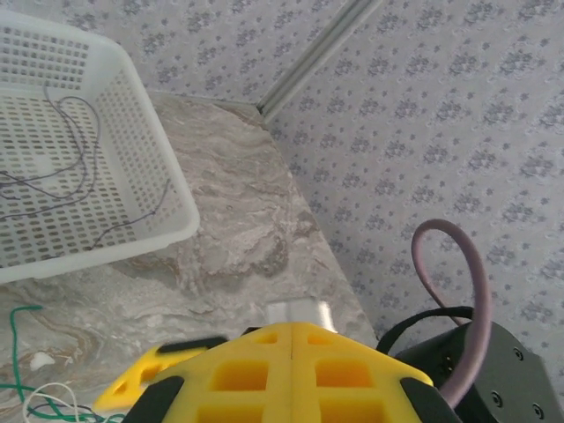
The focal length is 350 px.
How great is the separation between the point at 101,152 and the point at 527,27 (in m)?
0.73

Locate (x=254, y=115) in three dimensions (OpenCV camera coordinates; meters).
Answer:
(-0.082, -0.247, 0.880)

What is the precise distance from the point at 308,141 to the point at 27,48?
0.60 metres

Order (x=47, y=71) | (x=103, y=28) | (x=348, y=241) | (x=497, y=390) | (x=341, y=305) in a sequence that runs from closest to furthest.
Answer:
(x=497, y=390) → (x=47, y=71) → (x=103, y=28) → (x=341, y=305) → (x=348, y=241)

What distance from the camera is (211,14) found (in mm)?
609

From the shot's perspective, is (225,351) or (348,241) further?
(348,241)

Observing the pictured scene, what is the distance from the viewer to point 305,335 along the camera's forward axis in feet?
0.27

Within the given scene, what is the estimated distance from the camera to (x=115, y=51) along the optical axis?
527mm

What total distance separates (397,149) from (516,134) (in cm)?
22.0

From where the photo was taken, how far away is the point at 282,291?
651 mm

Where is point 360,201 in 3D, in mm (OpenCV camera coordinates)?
(177, -25, 824)

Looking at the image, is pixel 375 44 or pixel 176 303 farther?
pixel 375 44

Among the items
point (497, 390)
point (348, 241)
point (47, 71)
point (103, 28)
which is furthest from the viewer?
point (348, 241)

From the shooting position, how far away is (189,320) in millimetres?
505

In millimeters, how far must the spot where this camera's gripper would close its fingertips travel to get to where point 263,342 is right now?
15

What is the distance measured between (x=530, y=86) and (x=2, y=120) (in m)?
0.82

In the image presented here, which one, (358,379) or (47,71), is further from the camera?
(47,71)

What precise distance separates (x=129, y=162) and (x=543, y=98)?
2.264 feet

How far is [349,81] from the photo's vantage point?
0.80m

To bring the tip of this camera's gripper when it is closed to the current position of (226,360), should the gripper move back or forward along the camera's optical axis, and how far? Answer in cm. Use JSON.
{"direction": "back", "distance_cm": 2.2}

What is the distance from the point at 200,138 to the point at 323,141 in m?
0.32

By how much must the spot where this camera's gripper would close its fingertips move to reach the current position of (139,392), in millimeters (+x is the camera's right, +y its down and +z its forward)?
(-75, 56, 80)

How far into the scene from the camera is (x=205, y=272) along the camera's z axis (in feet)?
1.85

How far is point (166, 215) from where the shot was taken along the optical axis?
49.1 centimetres

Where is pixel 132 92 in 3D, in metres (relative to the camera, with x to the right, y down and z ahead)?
(-0.233, -0.180, 0.520)

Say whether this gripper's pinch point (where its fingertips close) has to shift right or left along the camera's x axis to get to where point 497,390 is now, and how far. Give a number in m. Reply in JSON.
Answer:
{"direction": "right", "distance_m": 0.095}

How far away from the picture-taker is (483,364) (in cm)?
16.3
